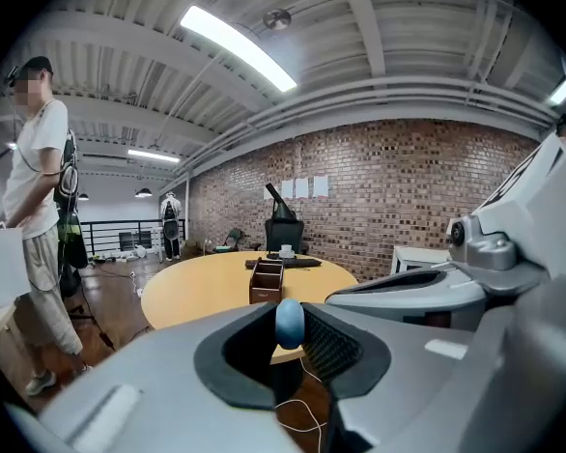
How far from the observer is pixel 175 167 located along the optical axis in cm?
393.6

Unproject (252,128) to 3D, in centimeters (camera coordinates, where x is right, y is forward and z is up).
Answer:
(-52.5, 222.2, 167.2)

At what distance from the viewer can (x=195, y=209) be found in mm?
4082

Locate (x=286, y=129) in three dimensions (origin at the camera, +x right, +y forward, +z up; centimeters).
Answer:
(5.0, 227.8, 167.9)

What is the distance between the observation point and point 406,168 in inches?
54.08

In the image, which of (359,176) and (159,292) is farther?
(359,176)

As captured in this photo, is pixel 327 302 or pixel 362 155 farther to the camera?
pixel 362 155

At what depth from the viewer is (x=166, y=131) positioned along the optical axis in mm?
2032

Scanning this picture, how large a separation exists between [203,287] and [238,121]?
3208mm

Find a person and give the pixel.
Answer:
(37, 171)

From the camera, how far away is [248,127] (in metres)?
2.242

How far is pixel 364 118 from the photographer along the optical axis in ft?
5.218

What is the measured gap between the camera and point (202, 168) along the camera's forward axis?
12.684 ft

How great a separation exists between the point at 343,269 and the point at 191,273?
814mm

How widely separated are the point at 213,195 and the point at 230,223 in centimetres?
99.5

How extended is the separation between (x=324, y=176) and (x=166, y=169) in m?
5.199

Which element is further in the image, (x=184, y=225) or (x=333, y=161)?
(x=184, y=225)

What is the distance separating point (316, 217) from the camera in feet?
6.720
